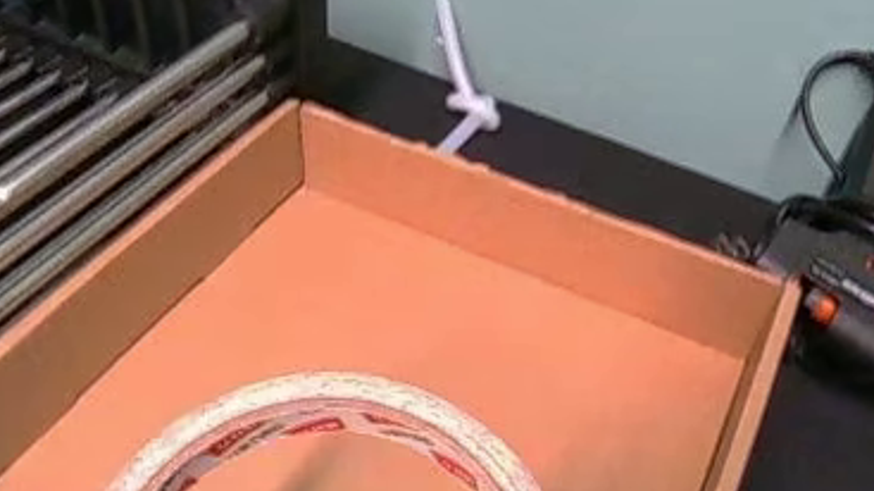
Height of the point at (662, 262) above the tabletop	2.9 cm.
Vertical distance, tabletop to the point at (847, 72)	6.2 cm.
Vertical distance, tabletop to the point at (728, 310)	2.0 cm.
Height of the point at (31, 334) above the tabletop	3.8 cm.
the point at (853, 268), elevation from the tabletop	3.9 cm.
